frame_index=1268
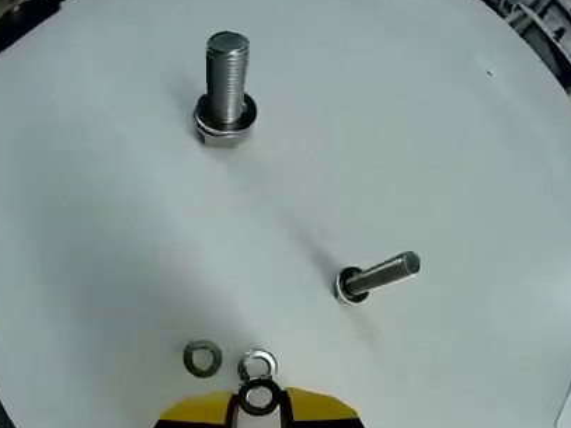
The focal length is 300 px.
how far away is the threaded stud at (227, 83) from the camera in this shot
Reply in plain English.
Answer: That's 5.2 inches.
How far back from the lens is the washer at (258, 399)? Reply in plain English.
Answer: 4.4 inches or so.
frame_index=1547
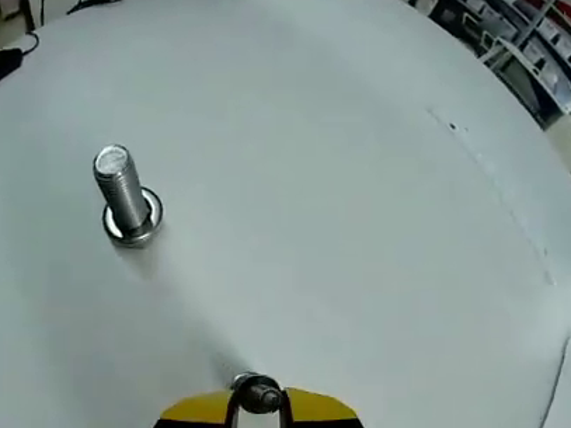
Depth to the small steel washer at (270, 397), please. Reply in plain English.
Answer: Roughly 4.1 inches from the viewpoint.
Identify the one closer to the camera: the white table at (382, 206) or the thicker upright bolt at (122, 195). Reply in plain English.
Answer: Pretty sure it's the thicker upright bolt.
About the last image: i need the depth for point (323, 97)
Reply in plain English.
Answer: 11.0 inches.
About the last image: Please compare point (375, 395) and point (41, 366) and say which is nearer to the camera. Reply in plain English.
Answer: It's point (41, 366).
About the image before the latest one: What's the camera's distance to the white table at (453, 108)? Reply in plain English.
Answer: Looks like 9.6 inches.
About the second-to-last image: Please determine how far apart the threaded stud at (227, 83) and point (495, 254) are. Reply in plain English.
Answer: Around 8.7 inches, point to point.
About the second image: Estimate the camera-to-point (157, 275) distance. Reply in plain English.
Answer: Point (157, 275) sits about 6.2 inches away.
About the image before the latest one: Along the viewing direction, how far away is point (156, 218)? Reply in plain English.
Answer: 5.8 inches.
